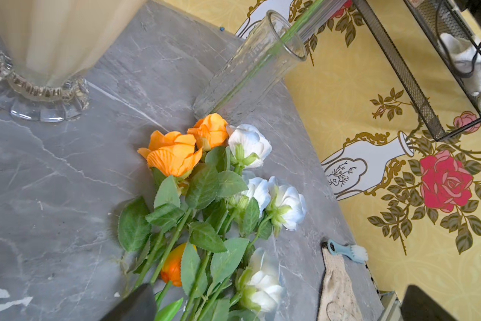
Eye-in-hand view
Which has fewer pixel columns between it and the image's right edge: the leaf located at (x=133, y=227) or the cream-white bloom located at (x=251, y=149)?
A. the leaf
B. the cream-white bloom
B.
Seen from the camera, does reaching the leaf from its left put the hand between the cream-white bloom and the leaf?
A. yes
B. no
B.
